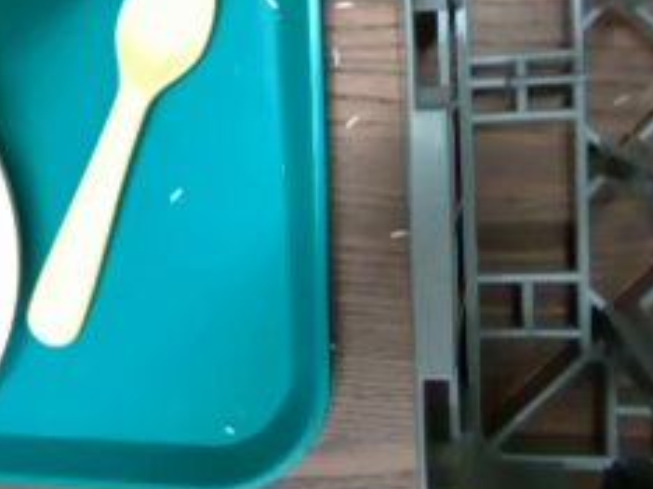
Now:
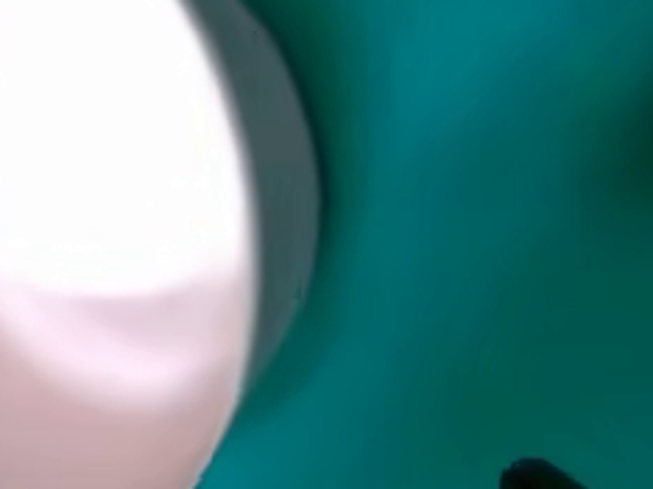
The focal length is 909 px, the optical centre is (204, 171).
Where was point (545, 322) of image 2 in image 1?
out of view
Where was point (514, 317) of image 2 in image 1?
out of view
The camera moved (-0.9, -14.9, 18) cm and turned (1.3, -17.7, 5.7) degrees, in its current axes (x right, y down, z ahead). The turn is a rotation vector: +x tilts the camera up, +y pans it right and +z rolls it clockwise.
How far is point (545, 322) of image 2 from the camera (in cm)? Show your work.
In image 1: out of view, so can't triangulate
Estimated depth ≈ 15.2 cm
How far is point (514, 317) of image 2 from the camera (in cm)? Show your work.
In image 1: out of view, so can't triangulate
Estimated depth ≈ 15.5 cm
